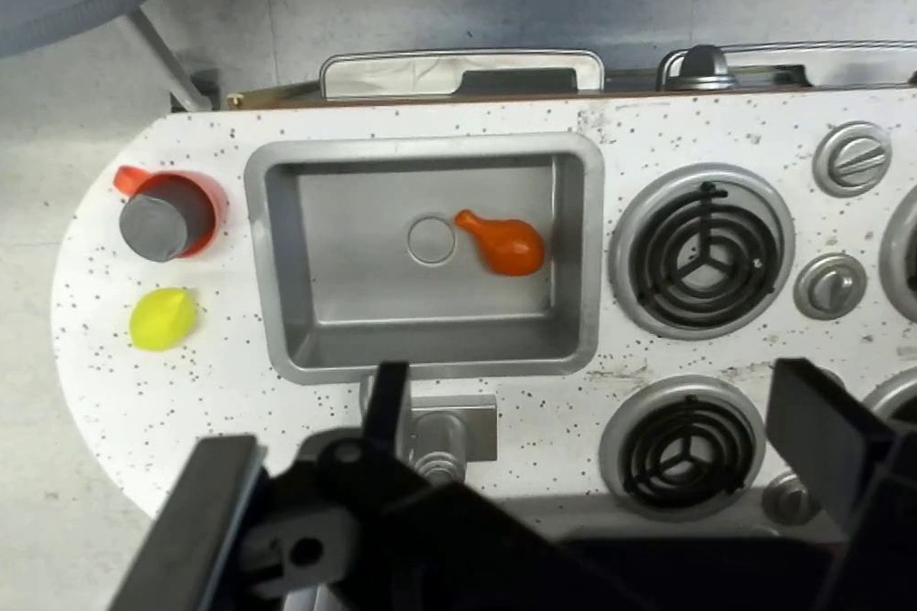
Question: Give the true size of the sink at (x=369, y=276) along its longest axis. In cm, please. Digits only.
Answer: 25.5

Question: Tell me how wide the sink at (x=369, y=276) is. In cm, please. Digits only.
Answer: 17.4

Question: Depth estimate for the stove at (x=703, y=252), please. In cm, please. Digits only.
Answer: 45.6

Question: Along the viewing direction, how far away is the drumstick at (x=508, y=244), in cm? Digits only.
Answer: 51.2

